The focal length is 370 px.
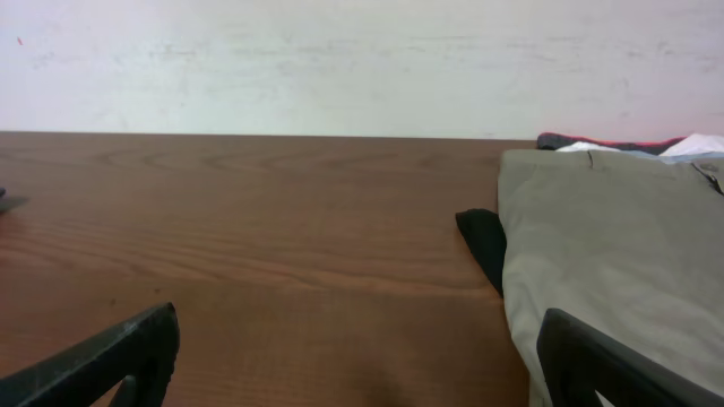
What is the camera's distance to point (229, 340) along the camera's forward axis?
290mm

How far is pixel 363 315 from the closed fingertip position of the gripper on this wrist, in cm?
22.0

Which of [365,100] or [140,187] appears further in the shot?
[365,100]

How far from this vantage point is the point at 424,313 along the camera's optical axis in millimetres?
304

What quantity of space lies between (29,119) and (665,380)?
97.4 cm

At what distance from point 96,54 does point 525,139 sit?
2.380 feet

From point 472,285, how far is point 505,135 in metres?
0.335

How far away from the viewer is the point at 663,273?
0.290m

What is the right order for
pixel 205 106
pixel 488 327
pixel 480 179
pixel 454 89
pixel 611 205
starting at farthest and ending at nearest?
1. pixel 205 106
2. pixel 454 89
3. pixel 480 179
4. pixel 611 205
5. pixel 488 327

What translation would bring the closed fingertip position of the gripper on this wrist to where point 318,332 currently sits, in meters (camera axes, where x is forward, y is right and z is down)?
(0.199, -0.032, 0.070)

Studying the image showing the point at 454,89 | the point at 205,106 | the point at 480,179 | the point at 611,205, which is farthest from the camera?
the point at 205,106

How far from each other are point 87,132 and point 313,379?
2.334ft

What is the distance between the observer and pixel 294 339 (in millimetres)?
289

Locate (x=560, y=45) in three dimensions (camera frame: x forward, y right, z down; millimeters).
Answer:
(500, 277, -215)

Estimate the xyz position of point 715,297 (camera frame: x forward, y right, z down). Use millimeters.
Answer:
(273, 267, 72)

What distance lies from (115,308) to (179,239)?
9.9 centimetres

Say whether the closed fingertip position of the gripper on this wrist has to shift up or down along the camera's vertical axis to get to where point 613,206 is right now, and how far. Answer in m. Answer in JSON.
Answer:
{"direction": "up", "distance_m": 0.031}

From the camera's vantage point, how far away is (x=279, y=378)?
262 millimetres

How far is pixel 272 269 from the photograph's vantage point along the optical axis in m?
0.358

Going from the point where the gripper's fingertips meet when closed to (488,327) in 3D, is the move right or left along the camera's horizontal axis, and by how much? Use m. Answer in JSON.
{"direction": "right", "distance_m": 0.103}

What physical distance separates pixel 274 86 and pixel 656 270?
543 millimetres

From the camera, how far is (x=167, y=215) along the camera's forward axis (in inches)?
17.56

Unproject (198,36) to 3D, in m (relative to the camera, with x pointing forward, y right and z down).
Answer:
(0.574, -0.252, -0.260)

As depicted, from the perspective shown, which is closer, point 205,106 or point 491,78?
point 491,78

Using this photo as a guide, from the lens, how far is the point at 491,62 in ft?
1.726

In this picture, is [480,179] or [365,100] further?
[365,100]

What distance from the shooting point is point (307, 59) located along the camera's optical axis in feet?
1.858
